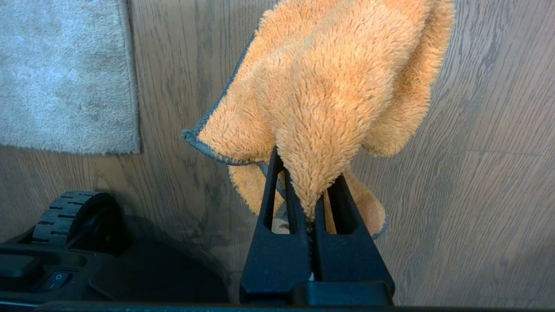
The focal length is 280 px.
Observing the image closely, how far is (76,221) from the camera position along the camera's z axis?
408 mm

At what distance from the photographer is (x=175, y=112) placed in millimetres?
443

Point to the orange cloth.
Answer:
[330,87]

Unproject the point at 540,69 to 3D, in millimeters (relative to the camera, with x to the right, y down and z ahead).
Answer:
(383, -123, 399)

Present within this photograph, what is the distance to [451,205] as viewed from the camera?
0.488m

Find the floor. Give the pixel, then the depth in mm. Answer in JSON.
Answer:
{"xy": [477, 173], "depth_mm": 464}

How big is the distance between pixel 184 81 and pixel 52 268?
0.313m

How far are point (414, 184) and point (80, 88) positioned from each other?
1.806 ft

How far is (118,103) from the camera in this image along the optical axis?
0.425 meters

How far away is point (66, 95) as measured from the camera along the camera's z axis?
16.37 inches

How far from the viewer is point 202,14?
15.31 inches

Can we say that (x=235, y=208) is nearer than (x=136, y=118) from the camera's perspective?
No

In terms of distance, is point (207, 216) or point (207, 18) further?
point (207, 216)

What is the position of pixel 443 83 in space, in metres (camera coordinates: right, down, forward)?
(0.246, -0.105, 0.409)

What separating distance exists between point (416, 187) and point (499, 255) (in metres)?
0.241

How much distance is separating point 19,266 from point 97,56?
0.952 ft

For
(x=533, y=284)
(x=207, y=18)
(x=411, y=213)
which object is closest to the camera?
(x=207, y=18)

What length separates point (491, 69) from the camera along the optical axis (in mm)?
401

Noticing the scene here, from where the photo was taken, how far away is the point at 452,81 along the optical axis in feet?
1.338
